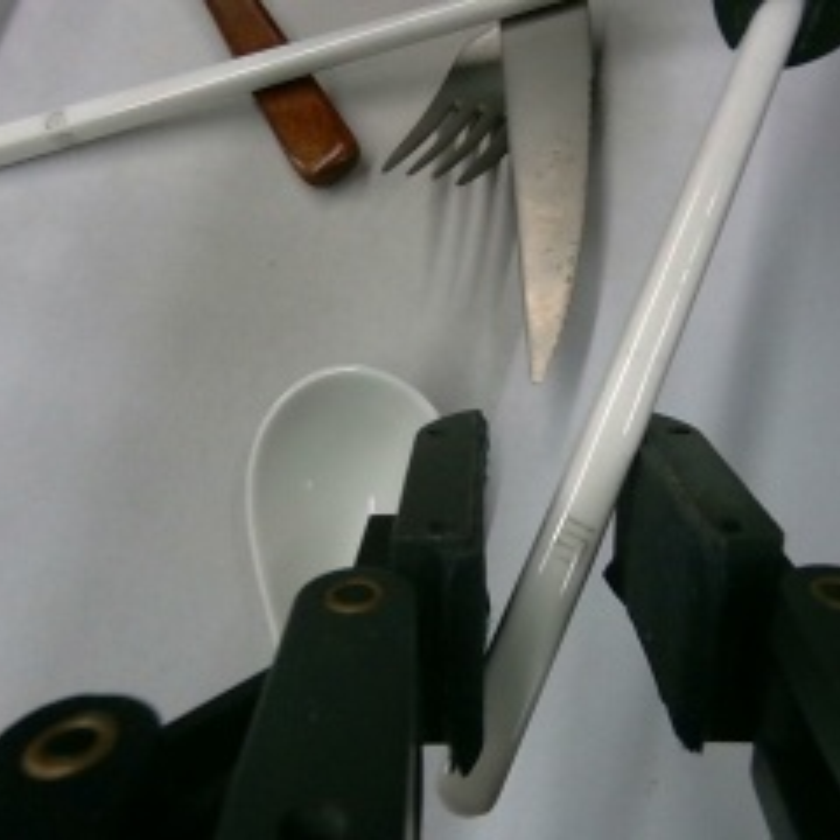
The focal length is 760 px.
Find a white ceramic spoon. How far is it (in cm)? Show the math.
Position in the image: (327, 463)
Endpoints: (252, 557), (397, 378)
Size in the image = √((397 - 252)² + (557 - 378)²) = 230 px
Physical size ≈ 4.5 cm
Distance = focal length × physical size / size in the image = 760 × 4.5 / 230 = 14.9 cm
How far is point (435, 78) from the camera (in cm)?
18.6
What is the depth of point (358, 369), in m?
0.144
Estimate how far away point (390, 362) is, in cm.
16.9
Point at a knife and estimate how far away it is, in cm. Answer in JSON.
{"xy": [547, 166], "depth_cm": 16.2}
